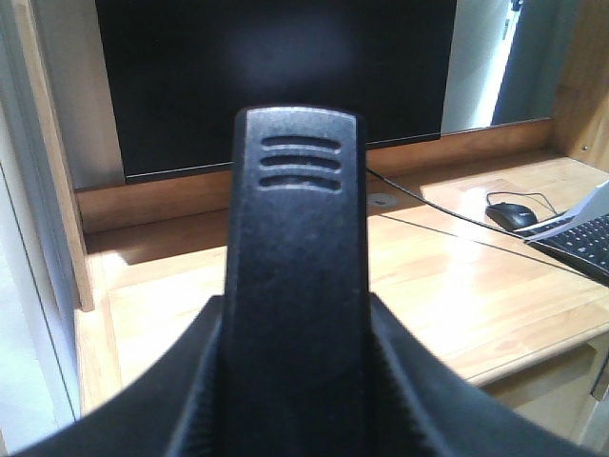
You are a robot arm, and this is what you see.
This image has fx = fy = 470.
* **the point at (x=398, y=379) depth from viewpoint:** 7.6 cm.
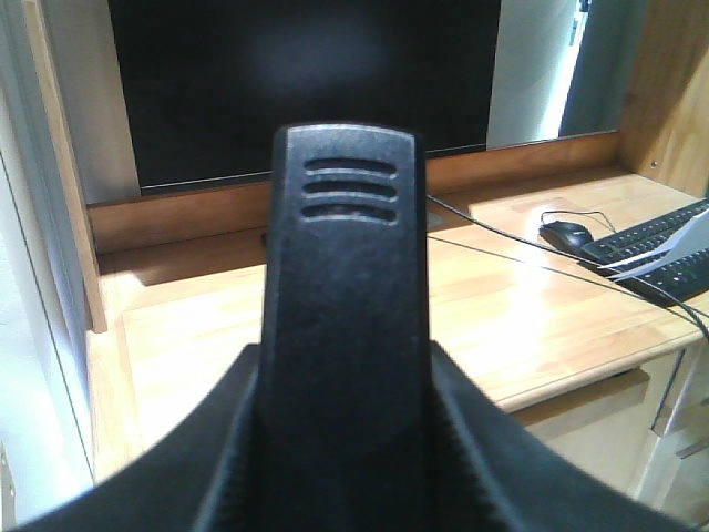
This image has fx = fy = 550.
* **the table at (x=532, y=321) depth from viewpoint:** 72.0 cm.
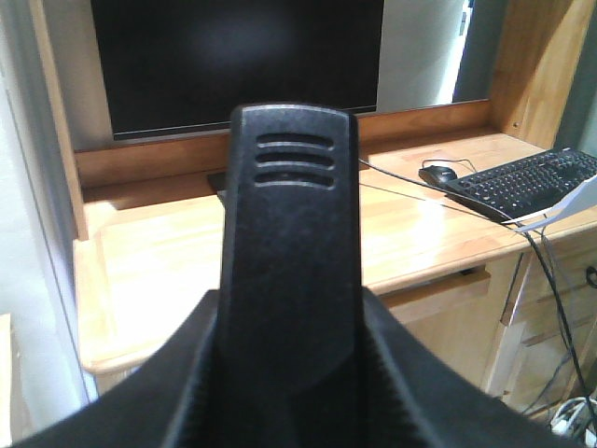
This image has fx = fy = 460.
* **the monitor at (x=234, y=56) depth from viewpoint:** 81.2 cm.
